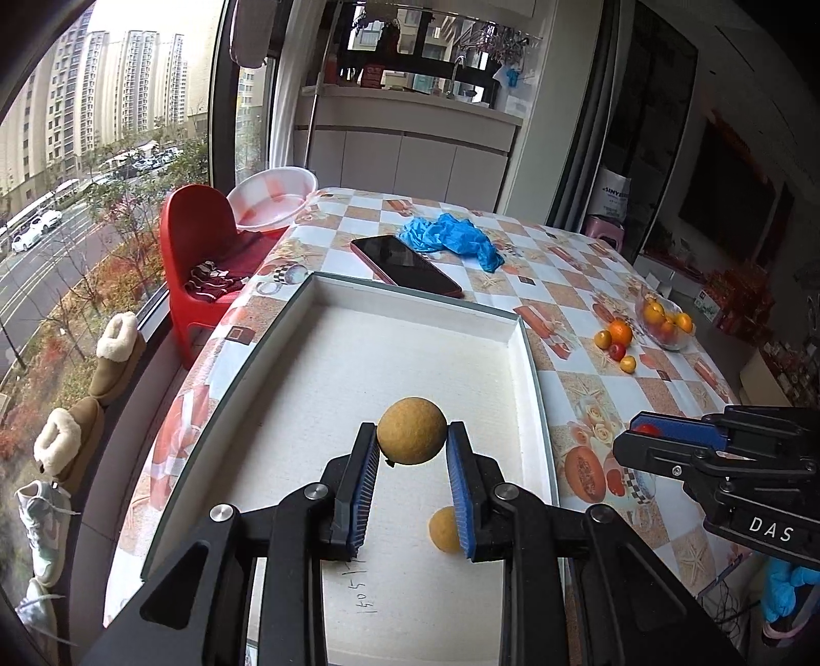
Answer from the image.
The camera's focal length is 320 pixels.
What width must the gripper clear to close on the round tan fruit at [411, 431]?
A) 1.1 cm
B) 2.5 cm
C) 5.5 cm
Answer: B
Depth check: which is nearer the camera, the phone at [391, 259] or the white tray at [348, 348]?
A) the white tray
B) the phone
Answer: A
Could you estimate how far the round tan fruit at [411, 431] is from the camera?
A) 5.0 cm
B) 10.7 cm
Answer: B
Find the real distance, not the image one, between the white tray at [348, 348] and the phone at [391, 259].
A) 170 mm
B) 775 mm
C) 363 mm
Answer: A
